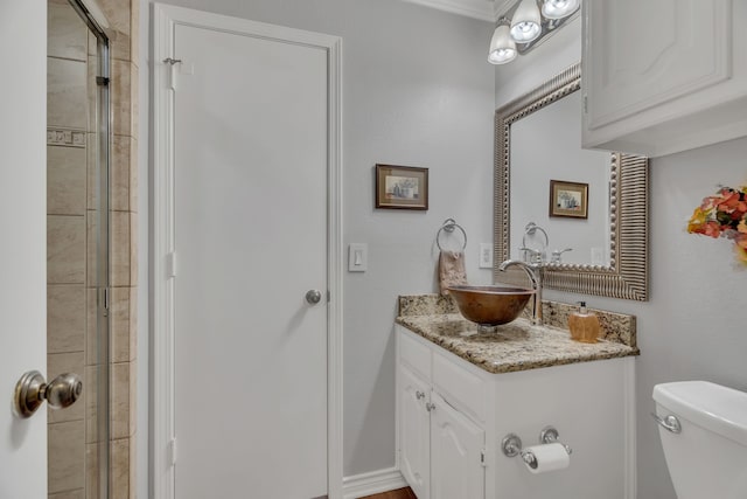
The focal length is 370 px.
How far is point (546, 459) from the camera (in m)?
1.033
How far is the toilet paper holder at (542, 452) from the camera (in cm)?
109.8
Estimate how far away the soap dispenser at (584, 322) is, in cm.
131.5
